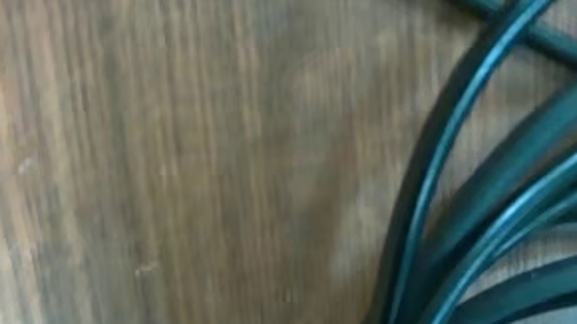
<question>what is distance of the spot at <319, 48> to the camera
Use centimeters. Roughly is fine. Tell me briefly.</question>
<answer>The camera is separated from the spot at <319, 48> by 9 cm.</answer>
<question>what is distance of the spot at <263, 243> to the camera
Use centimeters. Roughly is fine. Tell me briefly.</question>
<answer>The camera is separated from the spot at <263, 243> by 9 cm.</answer>
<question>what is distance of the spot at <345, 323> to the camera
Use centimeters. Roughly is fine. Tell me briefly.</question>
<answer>The camera is separated from the spot at <345, 323> by 9 cm.</answer>
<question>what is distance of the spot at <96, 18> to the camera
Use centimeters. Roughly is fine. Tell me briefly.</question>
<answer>The camera is separated from the spot at <96, 18> by 9 cm.</answer>
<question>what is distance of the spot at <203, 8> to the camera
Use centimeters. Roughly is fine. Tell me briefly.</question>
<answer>The camera is separated from the spot at <203, 8> by 9 cm.</answer>
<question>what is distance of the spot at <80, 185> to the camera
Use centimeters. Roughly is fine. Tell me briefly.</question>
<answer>The camera is separated from the spot at <80, 185> by 9 cm.</answer>
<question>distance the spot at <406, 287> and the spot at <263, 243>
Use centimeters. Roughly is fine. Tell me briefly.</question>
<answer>The straight-line distance between the spot at <406, 287> and the spot at <263, 243> is 2 cm.</answer>
